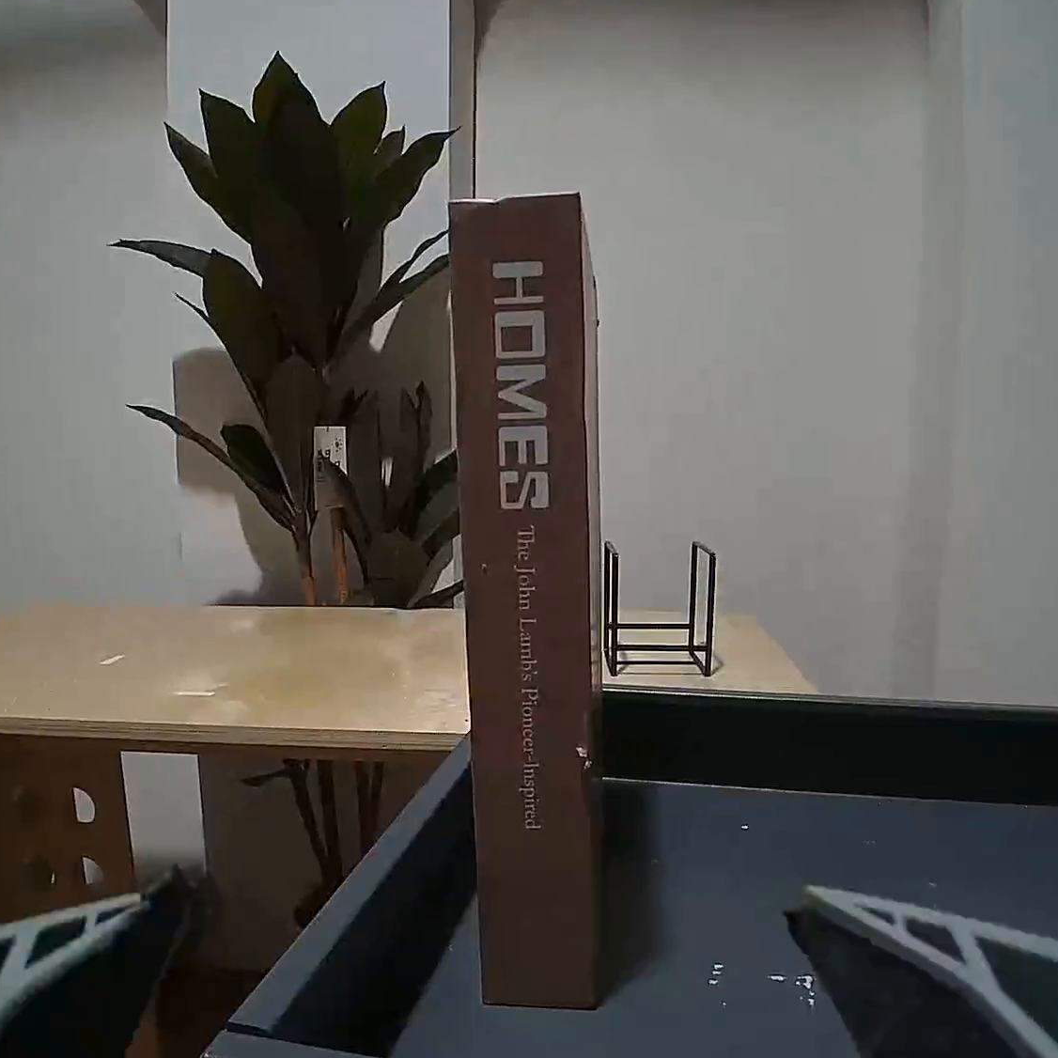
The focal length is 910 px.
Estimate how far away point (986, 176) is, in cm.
130.0
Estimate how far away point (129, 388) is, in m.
1.730
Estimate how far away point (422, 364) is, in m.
1.476
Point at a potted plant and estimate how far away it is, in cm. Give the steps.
Pixel: (309, 189)
Edge pixels: (280, 56), (289, 537)
Apparent size = √((289 - 280)² + (537 - 56)²) = 481 px
Actual size ≈ 68.6 cm
Distance from the camera = focal length · actual size / apparent size = 910 · 68.6 / 481 = 129.8 cm
